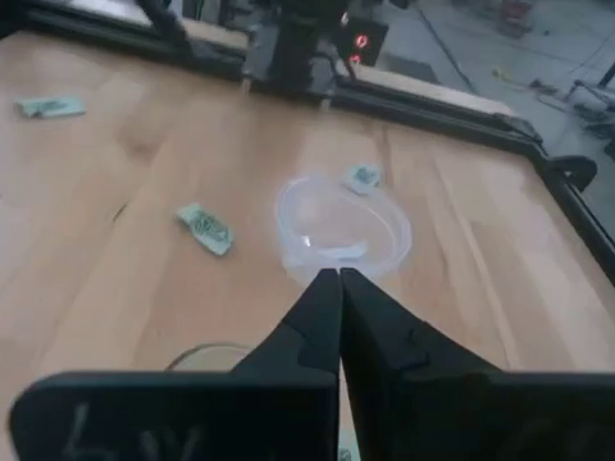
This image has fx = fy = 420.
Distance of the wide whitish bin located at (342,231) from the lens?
That's 372 mm.
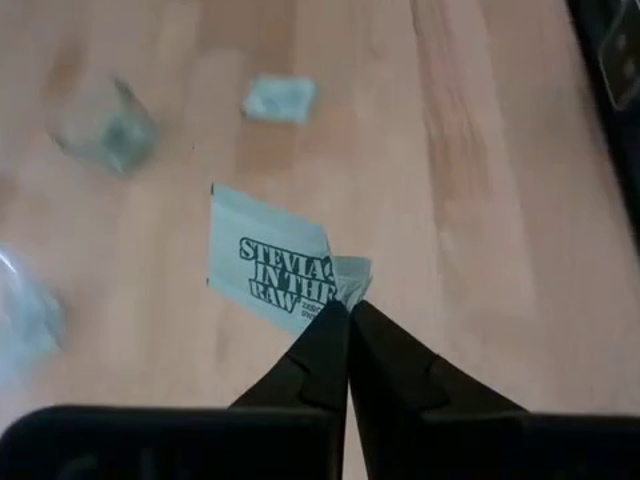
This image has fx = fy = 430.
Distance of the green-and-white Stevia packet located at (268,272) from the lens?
That's 112 mm.
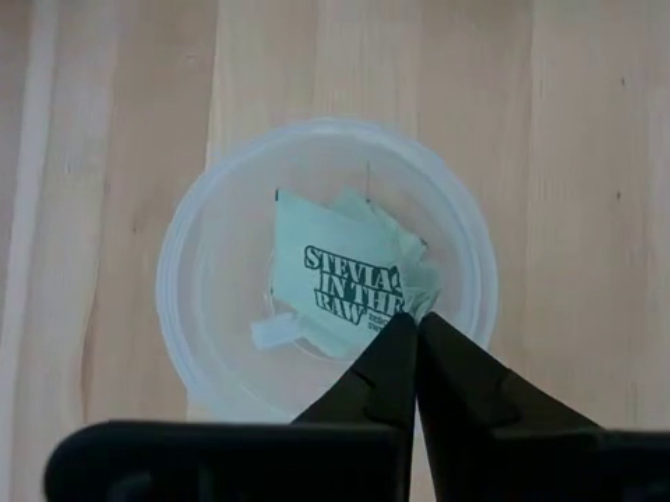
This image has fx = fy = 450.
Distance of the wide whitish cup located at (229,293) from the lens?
That's 192 mm.
